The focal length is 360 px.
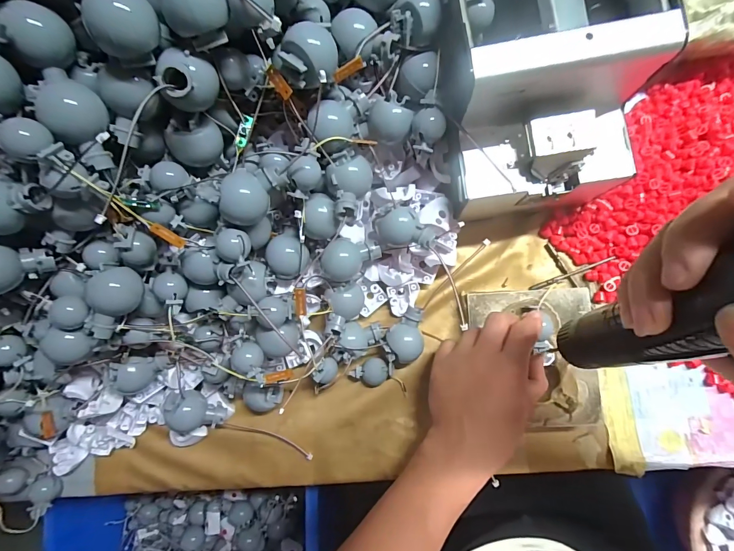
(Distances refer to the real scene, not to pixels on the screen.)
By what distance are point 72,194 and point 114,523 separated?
2.237ft

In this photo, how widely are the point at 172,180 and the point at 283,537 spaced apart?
0.60m

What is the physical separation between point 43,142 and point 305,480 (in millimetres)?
335

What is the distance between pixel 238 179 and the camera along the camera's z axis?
0.25 m

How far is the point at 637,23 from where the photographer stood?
0.734 feet

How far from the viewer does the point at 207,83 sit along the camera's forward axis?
9.28 inches

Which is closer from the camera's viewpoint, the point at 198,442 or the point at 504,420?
the point at 504,420

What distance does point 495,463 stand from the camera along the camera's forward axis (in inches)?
10.10

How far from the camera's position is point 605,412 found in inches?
13.07

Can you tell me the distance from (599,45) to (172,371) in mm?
407

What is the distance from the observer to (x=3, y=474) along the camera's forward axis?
1.220 ft

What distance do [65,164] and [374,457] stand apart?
33.3 cm

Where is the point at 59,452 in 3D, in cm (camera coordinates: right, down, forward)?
(-32.1, 18.5, 37.2)

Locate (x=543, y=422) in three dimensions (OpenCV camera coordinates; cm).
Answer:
(14.9, 12.4, 31.3)

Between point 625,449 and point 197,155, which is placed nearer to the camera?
point 197,155

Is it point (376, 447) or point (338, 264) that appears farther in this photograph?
point (376, 447)

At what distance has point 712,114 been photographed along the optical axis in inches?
13.06

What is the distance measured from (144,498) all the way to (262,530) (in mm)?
244

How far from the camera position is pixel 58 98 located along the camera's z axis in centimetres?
21.8

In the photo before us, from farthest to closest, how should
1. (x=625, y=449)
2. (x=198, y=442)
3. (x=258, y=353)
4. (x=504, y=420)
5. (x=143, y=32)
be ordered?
(x=198, y=442) → (x=625, y=449) → (x=258, y=353) → (x=504, y=420) → (x=143, y=32)

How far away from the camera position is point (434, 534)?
24.6cm

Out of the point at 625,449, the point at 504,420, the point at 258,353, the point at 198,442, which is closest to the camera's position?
the point at 504,420

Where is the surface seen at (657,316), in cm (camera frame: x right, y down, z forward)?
(11.5, 1.6, 14.7)
